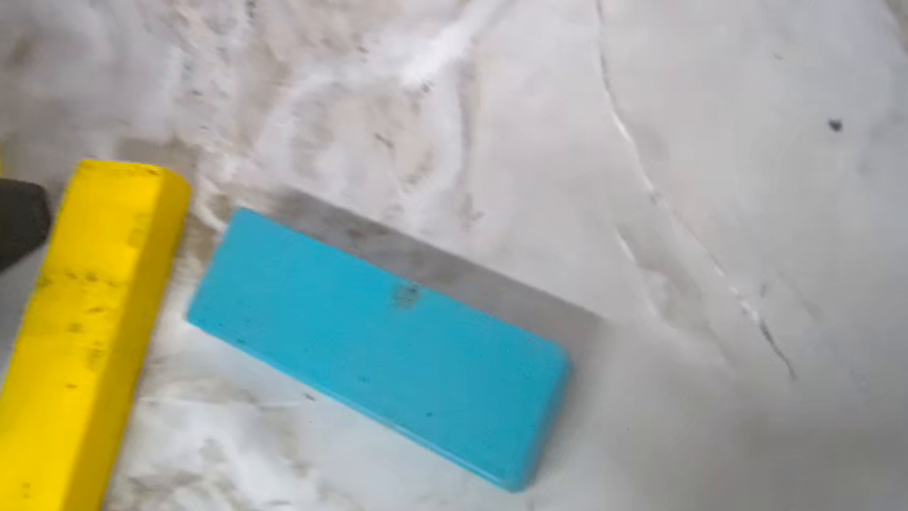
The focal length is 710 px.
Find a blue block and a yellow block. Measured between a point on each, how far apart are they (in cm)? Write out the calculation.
Blue block: at (414, 359), depth ≈ 15.2 cm
Yellow block: at (92, 311), depth ≈ 17.8 cm
Gap in the image plane ≈ 8.3 cm
Depth gap = 17.8 − 15.2 = 2.6 cm
Distance = √(gap in the image plane² + depth gap²) = √(8.3² + 2.6²) = 8.7 cm
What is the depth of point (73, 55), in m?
0.227
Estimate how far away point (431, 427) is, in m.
0.147
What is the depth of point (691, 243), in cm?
15.8
